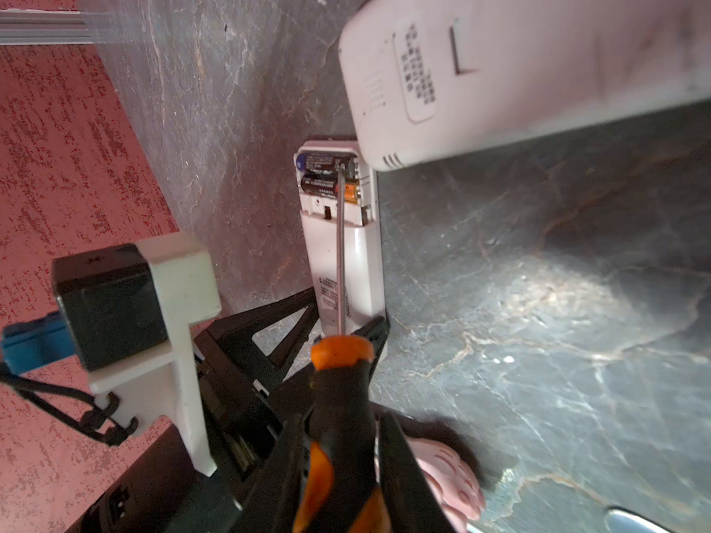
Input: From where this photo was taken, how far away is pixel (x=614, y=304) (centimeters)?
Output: Close to 9.8 cm.
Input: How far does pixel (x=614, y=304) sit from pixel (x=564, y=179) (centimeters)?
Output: It's about 4.0 cm.
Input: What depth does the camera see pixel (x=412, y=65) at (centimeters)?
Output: About 9.6 cm.
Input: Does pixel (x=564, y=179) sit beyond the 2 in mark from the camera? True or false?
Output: True
